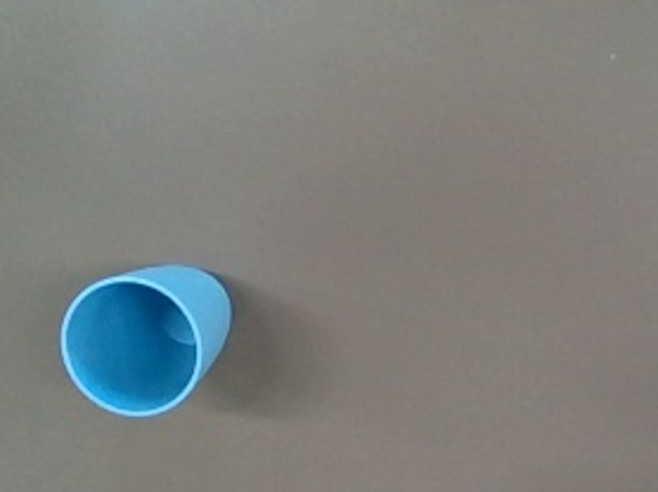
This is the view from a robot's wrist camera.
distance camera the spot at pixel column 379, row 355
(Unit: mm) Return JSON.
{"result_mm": 600}
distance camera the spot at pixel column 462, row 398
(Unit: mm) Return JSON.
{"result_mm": 595}
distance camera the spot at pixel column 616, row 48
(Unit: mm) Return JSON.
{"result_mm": 547}
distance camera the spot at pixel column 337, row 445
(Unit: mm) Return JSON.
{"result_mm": 614}
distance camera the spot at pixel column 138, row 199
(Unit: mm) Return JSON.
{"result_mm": 612}
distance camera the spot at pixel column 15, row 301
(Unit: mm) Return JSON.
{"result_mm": 637}
